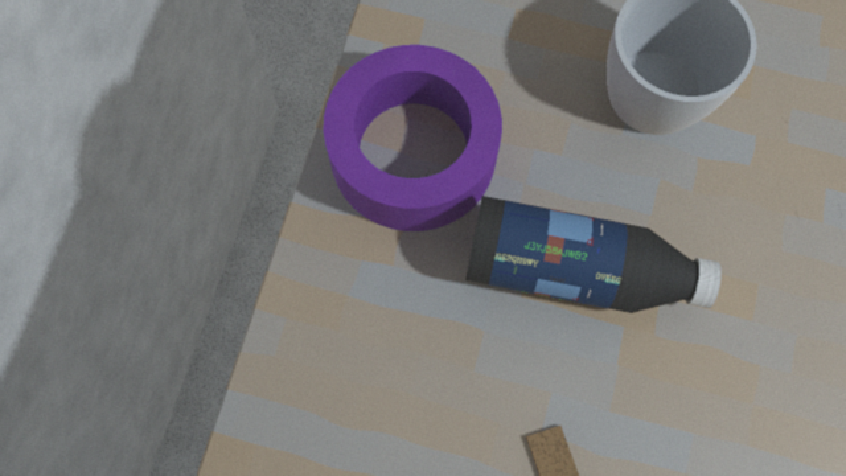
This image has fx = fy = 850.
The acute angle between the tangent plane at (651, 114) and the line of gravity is 7 degrees.
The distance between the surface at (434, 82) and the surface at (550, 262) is 0.148m.
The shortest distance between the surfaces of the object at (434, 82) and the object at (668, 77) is 0.078m.
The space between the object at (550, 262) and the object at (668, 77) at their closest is 0.073m.
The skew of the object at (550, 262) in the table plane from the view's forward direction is 79 degrees.
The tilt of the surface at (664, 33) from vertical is 13 degrees.
